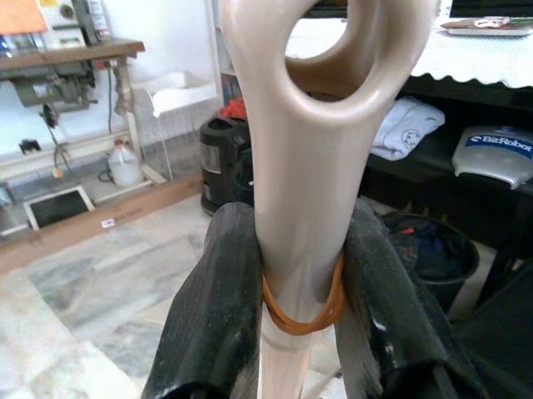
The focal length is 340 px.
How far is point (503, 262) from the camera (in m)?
0.886
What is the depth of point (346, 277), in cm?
7.4
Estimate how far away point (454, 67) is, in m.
0.841
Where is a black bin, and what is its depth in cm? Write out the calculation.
Position in the image: (443, 257)
Edges: (405, 213), (463, 283)
Size in pixels = √((463 − 405)² + (283 − 213)²) = 91 px
Real size ≈ 23.9 cm
Depth = focal length × real size ÷ size in pixels = 340 × 23.9 ÷ 91 = 89.3 cm
